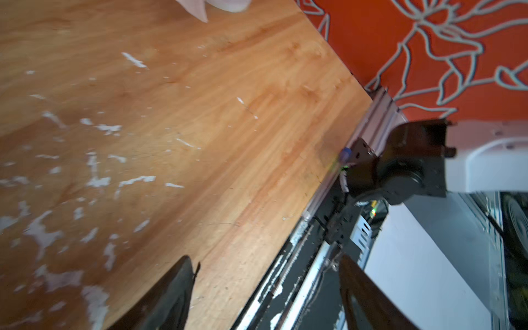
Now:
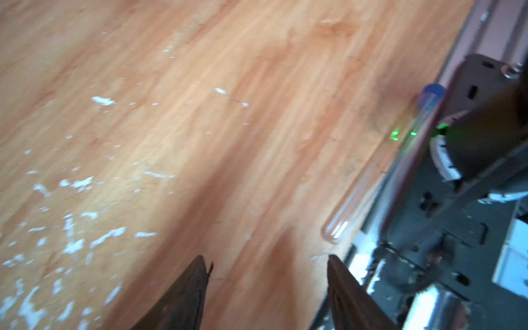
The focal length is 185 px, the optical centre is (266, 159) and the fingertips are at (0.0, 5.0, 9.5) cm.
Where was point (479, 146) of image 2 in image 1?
[359, 180]
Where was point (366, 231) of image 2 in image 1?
[309, 210]
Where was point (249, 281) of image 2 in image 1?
[247, 227]
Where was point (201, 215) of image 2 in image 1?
[220, 181]
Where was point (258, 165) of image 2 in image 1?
[260, 159]
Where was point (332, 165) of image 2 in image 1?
[298, 171]
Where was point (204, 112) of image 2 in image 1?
[227, 110]
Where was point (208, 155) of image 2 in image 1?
[228, 142]
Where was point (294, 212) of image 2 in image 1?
[277, 192]
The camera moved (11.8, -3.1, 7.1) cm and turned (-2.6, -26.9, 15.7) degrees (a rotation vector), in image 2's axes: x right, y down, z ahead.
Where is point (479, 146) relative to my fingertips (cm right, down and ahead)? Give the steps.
In image 1: (359, 180)
Lens distortion: small, but non-square pixels can throw off triangulation
Depth ≈ 11.9 cm
Right of the camera = (x − centre x) × depth ÷ focal length = (479 − 266) × 11.9 ÷ 185 = 13.7 cm
Down from the camera = (y − centre y) × depth ÷ focal length = (146 − 159) × 11.9 ÷ 185 = -0.8 cm
From the fingertips = (right, down, depth) − fingertips = (13.7, -0.8, 11.9) − (0.0, 5.0, 9.5) = (13.7, -5.8, 2.4) cm
Would the fingertips close on that exact spot? no
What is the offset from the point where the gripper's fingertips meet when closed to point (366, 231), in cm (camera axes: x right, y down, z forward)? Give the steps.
In image 1: (309, 210)
Lens distortion: small
With the camera's turn undone = (309, 210) rotated by (2.6, 26.9, -15.7) degrees = (435, 183)
Shift in x = 435 − 366 = 69 px
Pixels from centre = 435 − 266 = 169 px
Depth = (focal length × move right − pixels from centre × move ahead) ÷ shift = (185 × 11.8 − 169 × 7.1) ÷ 69 = (2183 − 1199.9) ÷ 69 = 983.1 ÷ 69 = 14.2 cm
Right of the camera ≈ 7.6 cm
Down from the camera ≈ 5.1 cm
From the fingertips = (right, down, depth) − fingertips = (7.6, 5.1, 14.2) − (0.0, 5.0, 9.5) = (7.6, 0.1, 4.7) cm
Would the fingertips close on that exact spot? no
